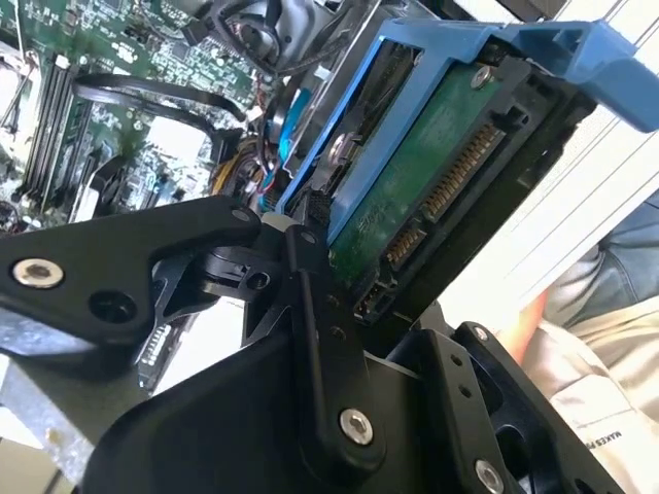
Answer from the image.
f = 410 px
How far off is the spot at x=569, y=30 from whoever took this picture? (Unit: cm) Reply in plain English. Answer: Judging by eye, the spot at x=569, y=30 is 7.9 centimeters from the camera.
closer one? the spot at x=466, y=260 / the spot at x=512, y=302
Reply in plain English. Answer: Measured from the camera, the closer of the spot at x=466, y=260 and the spot at x=512, y=302 is the spot at x=466, y=260.
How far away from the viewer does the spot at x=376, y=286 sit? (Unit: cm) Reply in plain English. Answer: Seen from the camera, the spot at x=376, y=286 lies at a depth of 10.9 centimeters.
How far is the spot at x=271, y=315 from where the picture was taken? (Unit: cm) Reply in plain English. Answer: The depth of the spot at x=271, y=315 is 9.9 centimeters.
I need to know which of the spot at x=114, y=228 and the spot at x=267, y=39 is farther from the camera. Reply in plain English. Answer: Between the spot at x=114, y=228 and the spot at x=267, y=39, the one lying at greater depth is the spot at x=267, y=39.
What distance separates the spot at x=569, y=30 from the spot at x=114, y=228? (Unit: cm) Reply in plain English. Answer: The distance separating the spot at x=569, y=30 and the spot at x=114, y=228 is roughly 9.8 centimeters.
